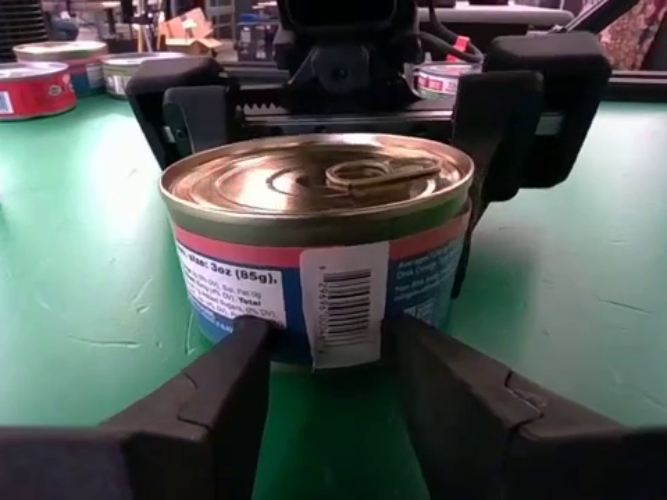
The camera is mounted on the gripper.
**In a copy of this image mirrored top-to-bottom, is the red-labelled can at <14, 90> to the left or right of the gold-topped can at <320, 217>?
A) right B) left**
B) left

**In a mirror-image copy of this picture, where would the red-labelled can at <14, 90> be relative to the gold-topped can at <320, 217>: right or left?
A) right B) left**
A) right

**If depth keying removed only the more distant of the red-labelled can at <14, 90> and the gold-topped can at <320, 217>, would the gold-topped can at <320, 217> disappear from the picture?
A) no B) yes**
A) no

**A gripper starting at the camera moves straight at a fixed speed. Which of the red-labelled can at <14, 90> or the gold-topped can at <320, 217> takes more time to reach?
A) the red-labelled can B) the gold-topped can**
A) the red-labelled can

